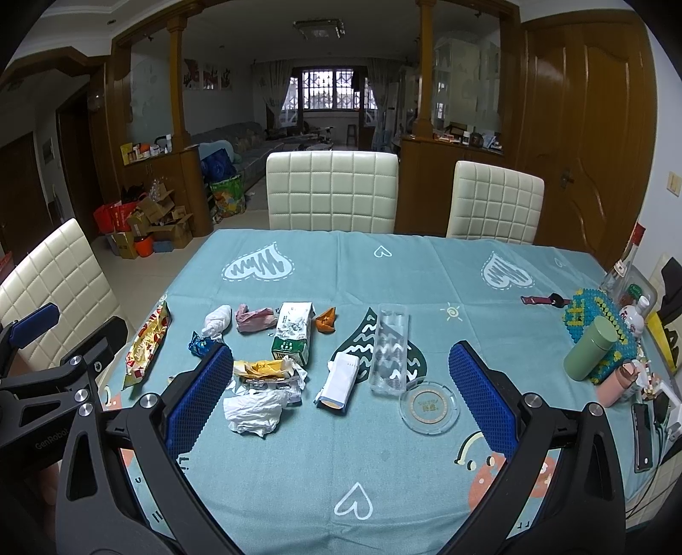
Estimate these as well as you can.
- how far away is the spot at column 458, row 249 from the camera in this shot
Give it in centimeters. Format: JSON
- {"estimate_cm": 66.0}
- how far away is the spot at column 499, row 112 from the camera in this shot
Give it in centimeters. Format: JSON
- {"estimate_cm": 167.3}
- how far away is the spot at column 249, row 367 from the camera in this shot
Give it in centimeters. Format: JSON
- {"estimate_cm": 34.4}
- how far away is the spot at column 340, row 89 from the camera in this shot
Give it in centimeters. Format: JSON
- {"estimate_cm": 470.2}
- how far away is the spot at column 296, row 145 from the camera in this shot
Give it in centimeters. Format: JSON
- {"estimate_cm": 447.0}
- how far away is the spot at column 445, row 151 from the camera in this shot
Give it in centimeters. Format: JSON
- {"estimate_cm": 176.5}
